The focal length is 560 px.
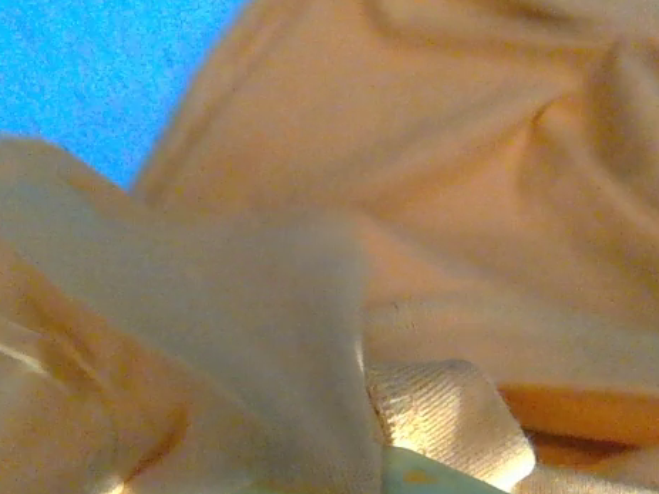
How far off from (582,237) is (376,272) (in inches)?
4.22

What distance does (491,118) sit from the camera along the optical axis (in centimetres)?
25.5

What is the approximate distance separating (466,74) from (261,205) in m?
0.12

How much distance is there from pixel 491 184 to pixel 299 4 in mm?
121

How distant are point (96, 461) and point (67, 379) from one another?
0.082 feet

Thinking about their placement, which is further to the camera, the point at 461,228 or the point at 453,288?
the point at 461,228

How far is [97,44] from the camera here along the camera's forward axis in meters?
0.24

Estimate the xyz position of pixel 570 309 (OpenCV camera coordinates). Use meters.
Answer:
(0.101, 0.026, 0.225)

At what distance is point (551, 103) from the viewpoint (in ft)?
0.87

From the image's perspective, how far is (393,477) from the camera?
0.08 metres

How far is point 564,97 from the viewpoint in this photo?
26.7cm

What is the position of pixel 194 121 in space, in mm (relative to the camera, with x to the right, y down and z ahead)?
(-57, -52, 241)

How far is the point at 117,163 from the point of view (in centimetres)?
23.1

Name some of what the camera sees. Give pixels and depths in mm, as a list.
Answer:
- t-shirt (511, 177): 259 mm

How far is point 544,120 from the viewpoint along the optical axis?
0.26 m

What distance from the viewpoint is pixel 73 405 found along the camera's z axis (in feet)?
0.49

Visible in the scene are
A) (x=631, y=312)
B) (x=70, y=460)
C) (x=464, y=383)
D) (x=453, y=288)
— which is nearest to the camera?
(x=464, y=383)
